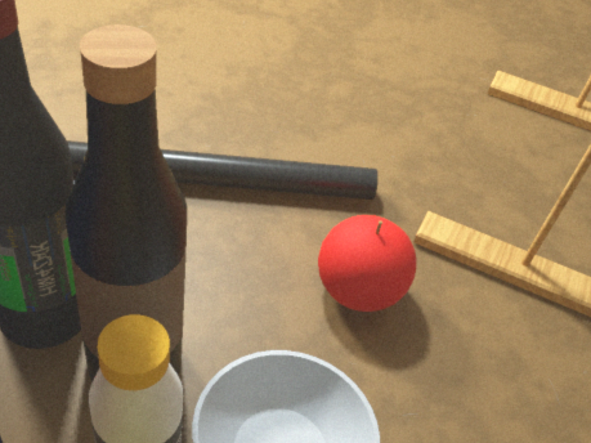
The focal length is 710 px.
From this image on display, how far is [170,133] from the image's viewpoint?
1.979ft

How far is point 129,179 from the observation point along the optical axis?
31.1cm

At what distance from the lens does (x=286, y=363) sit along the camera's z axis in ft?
1.420

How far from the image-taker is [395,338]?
0.489 metres

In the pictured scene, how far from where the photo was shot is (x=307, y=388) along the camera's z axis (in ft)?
1.427

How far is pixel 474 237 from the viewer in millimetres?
550

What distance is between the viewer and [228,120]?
0.625m

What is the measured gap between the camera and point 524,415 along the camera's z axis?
462 millimetres

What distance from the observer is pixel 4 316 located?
0.423 m
